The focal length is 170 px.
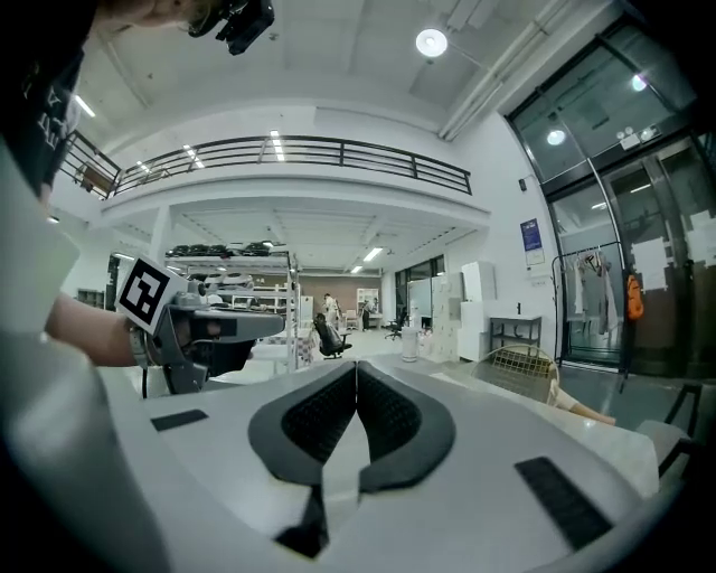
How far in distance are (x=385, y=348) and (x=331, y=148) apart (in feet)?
14.453

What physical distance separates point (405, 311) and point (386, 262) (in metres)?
1.662

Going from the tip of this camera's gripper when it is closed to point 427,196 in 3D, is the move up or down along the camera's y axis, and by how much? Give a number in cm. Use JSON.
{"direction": "up", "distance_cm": 133.3}

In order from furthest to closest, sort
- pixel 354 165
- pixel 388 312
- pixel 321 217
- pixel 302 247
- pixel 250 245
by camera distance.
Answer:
pixel 388 312, pixel 302 247, pixel 321 217, pixel 354 165, pixel 250 245

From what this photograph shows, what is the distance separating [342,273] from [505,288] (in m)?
4.515

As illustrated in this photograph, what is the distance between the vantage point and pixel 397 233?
374.2 cm

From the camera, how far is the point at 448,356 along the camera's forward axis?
3.022 meters

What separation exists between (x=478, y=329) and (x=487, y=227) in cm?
183.0

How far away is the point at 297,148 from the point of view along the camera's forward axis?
2191 mm

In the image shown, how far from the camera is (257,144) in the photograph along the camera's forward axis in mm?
2057

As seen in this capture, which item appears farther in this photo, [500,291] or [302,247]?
[302,247]

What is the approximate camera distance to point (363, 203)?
211.6 centimetres

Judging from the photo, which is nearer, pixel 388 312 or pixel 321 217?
pixel 321 217

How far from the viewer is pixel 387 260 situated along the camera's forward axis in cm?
520.0

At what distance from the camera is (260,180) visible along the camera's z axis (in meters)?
1.820

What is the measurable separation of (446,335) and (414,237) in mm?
2377

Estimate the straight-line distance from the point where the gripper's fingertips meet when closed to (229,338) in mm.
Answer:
150

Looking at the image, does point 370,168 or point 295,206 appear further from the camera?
point 370,168

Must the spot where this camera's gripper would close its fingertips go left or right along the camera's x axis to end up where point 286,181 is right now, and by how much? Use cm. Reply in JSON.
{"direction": "left", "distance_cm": 92.0}

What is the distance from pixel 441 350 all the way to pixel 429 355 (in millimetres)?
375

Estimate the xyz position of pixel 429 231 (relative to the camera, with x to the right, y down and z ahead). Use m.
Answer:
(1.579, -1.130, 3.615)

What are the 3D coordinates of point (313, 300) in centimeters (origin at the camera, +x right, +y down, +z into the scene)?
(-154.9, 66.8, 561.9)

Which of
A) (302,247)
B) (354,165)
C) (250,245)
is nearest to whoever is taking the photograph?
(250,245)

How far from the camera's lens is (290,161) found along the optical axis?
6.999 ft

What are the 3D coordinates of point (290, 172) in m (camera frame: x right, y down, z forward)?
(-0.866, -1.353, 1.832)

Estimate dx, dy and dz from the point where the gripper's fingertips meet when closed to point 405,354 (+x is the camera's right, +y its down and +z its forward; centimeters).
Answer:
(25.2, 33.9, 73.9)

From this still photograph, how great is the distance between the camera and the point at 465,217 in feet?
8.049
